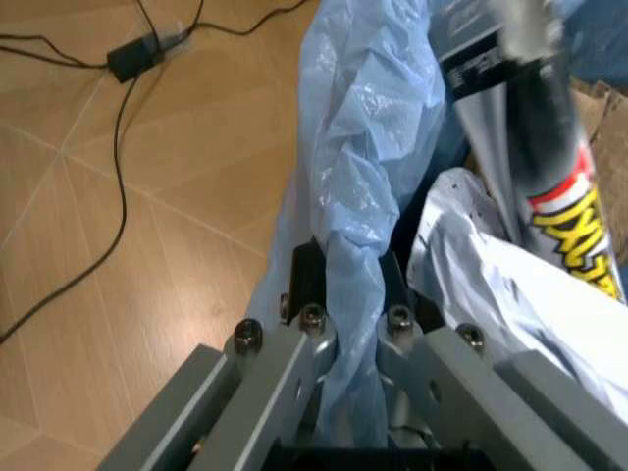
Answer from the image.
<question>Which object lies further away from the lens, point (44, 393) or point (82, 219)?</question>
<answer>point (82, 219)</answer>
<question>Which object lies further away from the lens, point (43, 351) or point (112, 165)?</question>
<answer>point (112, 165)</answer>
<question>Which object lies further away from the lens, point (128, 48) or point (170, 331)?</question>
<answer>point (128, 48)</answer>
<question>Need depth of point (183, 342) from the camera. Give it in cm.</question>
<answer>67.7</answer>
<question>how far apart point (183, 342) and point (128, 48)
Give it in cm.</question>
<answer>56.2</answer>
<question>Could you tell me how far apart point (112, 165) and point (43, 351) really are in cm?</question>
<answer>31.8</answer>
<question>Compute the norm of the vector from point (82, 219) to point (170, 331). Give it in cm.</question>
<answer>26.2</answer>
